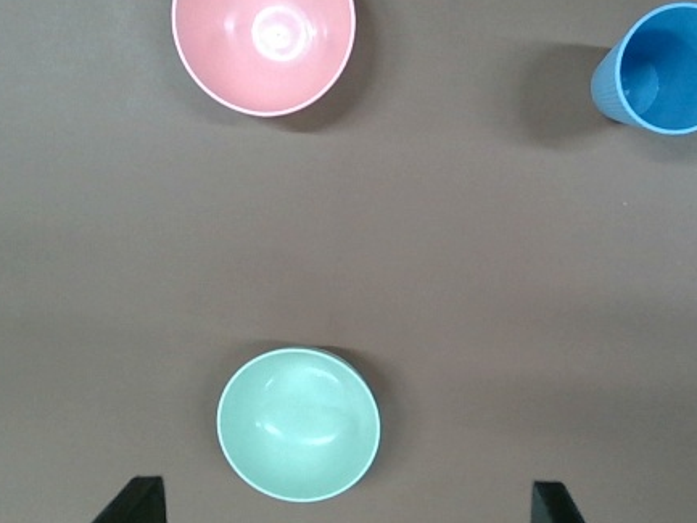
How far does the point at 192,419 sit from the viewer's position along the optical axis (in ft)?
1.917

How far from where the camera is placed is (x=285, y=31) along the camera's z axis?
0.505 meters

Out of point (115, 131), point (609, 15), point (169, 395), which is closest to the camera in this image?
point (609, 15)

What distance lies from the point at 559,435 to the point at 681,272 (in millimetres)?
180

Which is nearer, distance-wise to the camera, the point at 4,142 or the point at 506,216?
the point at 506,216

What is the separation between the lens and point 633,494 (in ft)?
1.810

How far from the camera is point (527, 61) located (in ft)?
1.638

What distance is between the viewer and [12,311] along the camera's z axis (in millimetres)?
582

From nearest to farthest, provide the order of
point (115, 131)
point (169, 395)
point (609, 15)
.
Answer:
point (609, 15) → point (115, 131) → point (169, 395)

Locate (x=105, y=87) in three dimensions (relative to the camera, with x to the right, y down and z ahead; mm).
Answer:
(-204, -146, 539)

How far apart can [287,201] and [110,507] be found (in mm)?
417

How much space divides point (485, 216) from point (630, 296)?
145 mm

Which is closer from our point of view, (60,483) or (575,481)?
(575,481)

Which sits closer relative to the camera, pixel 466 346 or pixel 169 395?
pixel 466 346

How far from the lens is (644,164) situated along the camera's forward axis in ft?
1.649

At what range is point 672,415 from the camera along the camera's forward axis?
1.756 ft

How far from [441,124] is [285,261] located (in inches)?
6.98

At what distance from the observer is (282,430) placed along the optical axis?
0.565 meters

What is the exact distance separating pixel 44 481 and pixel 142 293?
21.5 cm

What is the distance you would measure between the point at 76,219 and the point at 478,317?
1.188 ft

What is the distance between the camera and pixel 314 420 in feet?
1.854

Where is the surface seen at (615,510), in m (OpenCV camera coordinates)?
(0.248, 0.232, 0.556)

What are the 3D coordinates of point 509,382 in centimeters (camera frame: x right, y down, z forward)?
(14.4, 10.8, 54.6)
